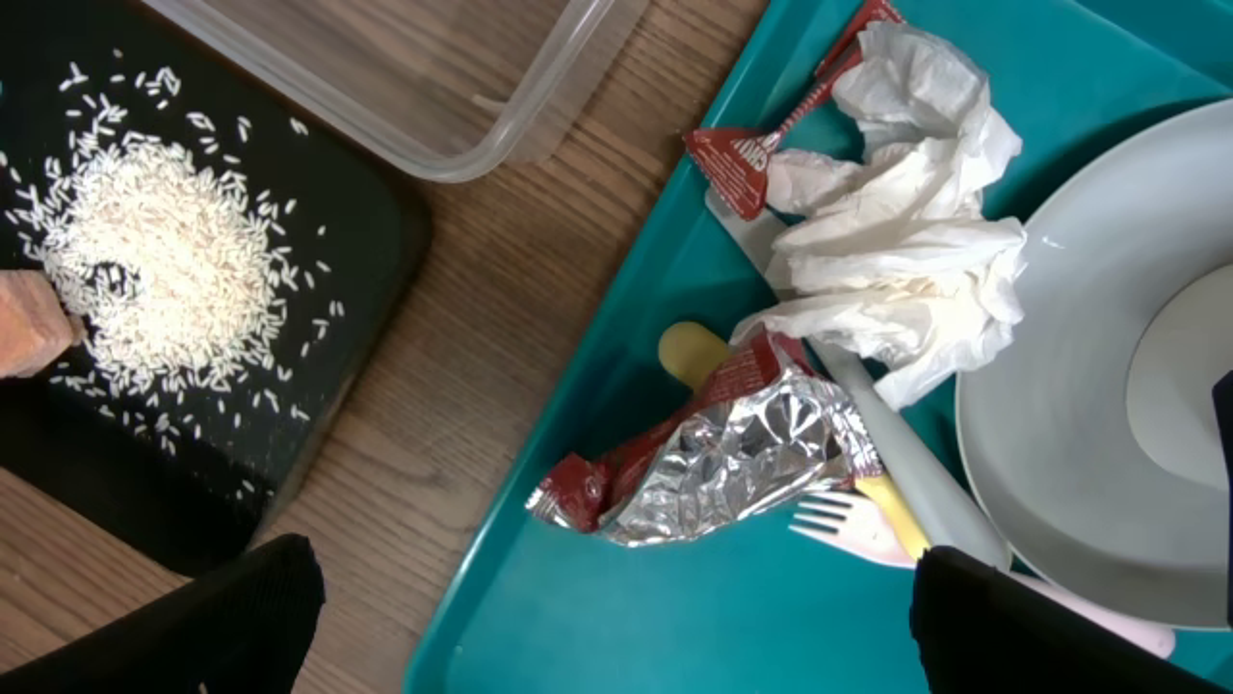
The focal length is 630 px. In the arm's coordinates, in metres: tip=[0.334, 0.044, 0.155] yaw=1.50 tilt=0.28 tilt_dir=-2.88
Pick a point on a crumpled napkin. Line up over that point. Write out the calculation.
Crumpled napkin: pixel (906, 213)
Going straight down, the gripper lands at: (655, 360)
Error right in the picture ≈ 0.076 m
Error up in the picture ≈ 0.057 m
Picture right, in the arm's axes = (cos(yaw), sin(yaw)) = (cos(1.50), sin(1.50)) = (0.071, 0.997)
Picture up, in the arm's axes = (-sin(yaw), cos(yaw)) = (-0.997, 0.071)
Move = error right × picture right + error up × picture up = 0.076 × (0.071, 0.997) + 0.057 × (-0.997, 0.071) = (-0.051, 0.080) m
Target = tip + move = (0.334, 0.044) + (-0.051, 0.080) = (0.283, 0.124) m
Distance to move = √((-0.051)² + 0.080²) = 0.095 m
Lined up already (within 0.02 m)? 0.095 ≥ 0.02, so no
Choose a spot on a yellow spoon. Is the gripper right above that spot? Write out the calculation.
Yellow spoon: pixel (688, 351)
Going straight down, the gripper lands at: (655, 360)
Error right in the picture ≈ 0.013 m
Error up in the picture ≈ 0.005 m
Picture right, in the arm's axes = (cos(yaw), sin(yaw)) = (cos(1.50), sin(1.50)) = (0.071, 0.997)
Picture up, in the arm's axes = (-sin(yaw), cos(yaw)) = (-0.997, 0.071)
Move = error right × picture right + error up × picture up = 0.013 × (0.071, 0.997) + 0.005 × (-0.997, 0.071) = (-0.004, 0.013) m
Target = tip + move = (0.334, 0.044) + (-0.004, 0.013) = (0.330, 0.057) m
Distance to move = √((-0.004)² + 0.013²) = 0.014 m
Lined up (within 0.02 m)? 0.014 < 0.02, so yes
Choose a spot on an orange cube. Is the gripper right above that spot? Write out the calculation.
Orange cube: pixel (29, 317)
Going straight down, the gripper lands at: (655, 360)
Error right in the picture ≈ -0.258 m
Error up in the picture ≈ 0.015 m
Picture right, in the arm's axes = (cos(yaw), sin(yaw)) = (cos(1.50), sin(1.50)) = (0.071, 0.997)
Picture up, in the arm's axes = (-sin(yaw), cos(yaw)) = (-0.997, 0.071)
Move = error right × picture right + error up × picture up = -0.258 × (0.071, 0.997) + 0.015 × (-0.997, 0.071) = (-0.033, -0.256) m
Target = tip + move = (0.334, 0.044) + (-0.033, -0.256) = (0.301, -0.212) m
Distance to move = √((-0.033)² + (-0.256)²) = 0.258 m
Lined up (within 0.02 m)? 0.258 ≥ 0.02, so no
